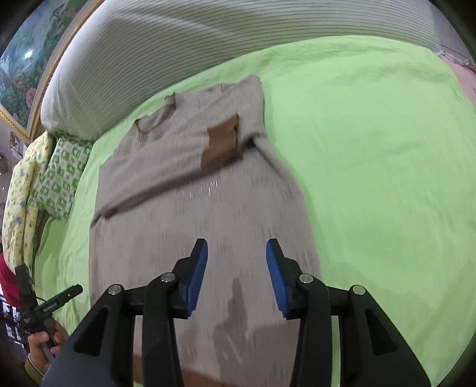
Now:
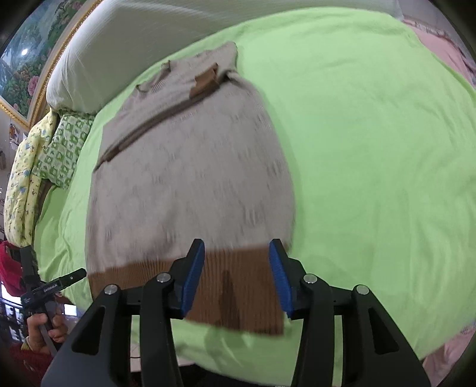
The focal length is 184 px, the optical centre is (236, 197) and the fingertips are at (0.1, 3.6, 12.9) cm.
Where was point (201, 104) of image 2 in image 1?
[217, 179]
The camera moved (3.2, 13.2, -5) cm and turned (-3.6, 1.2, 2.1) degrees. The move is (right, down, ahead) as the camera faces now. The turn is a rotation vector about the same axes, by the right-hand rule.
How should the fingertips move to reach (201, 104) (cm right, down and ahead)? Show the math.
Same point in image 1: (217, 179)
Lens distortion: too large to triangulate
Estimated depth ≈ 29.2 cm
Right of the camera ≈ -6.2 cm
Down from the camera ≈ -16.3 cm
Offset = (right, down, depth) - fingertips = (-6.2, -16.3, 29.2) - (0.1, 3.6, 12.9) = (-6.3, -19.9, 16.3) cm
Is that point where the fingertips would close? no
